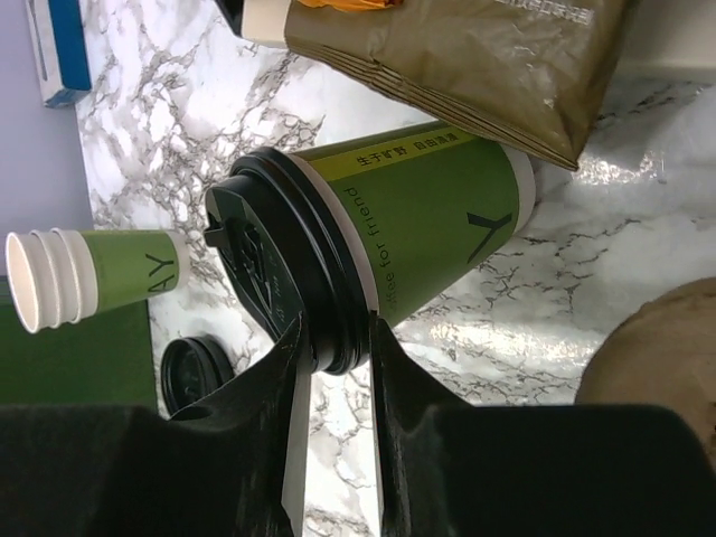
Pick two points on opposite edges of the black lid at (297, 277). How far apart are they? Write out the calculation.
Physical size ~ 8.1 cm
Edge pixels: (232, 166), (350, 369)
Size in pixels = sqrt((350 - 232)**2 + (369 - 166)**2) = 235 px
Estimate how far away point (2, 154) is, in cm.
60.2
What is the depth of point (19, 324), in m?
0.457
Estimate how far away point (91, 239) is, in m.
0.394
